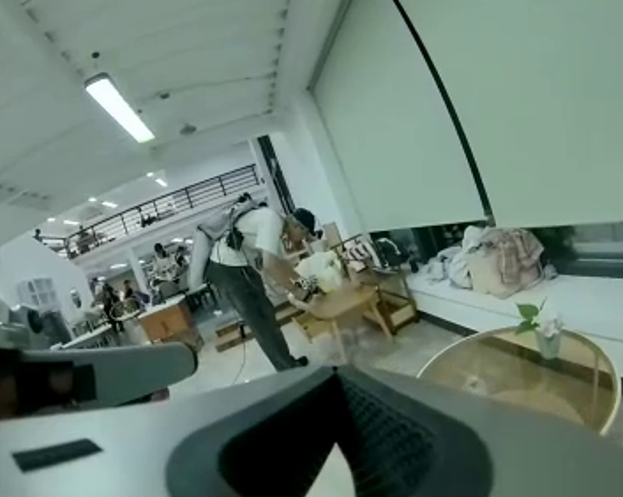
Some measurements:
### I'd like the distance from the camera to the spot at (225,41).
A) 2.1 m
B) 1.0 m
A

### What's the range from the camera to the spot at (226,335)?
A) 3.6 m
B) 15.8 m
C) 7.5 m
A

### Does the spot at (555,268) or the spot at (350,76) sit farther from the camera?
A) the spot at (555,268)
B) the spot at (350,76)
B

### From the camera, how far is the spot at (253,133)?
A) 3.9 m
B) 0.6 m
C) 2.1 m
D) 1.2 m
A

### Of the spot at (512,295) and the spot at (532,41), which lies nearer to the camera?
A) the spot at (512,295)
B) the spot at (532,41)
B

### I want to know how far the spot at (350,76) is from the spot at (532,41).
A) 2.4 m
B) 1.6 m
B

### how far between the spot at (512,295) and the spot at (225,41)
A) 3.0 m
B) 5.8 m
A

